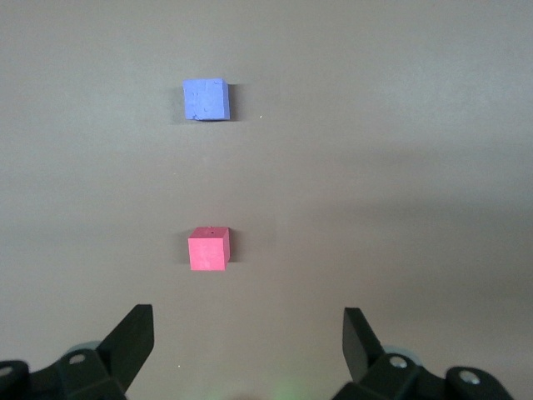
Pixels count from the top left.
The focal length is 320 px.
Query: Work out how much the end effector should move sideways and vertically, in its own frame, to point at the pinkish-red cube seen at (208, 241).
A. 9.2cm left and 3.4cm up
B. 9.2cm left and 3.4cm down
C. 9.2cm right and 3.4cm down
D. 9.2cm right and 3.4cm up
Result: B
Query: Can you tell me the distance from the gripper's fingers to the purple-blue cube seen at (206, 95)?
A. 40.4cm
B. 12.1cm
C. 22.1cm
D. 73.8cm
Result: A
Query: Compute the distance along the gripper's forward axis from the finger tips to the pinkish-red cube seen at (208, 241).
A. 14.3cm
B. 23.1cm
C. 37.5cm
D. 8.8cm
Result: C
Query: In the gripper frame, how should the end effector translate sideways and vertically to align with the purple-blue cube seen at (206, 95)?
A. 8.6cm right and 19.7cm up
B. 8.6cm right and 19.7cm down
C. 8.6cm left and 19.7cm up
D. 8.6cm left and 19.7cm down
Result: C
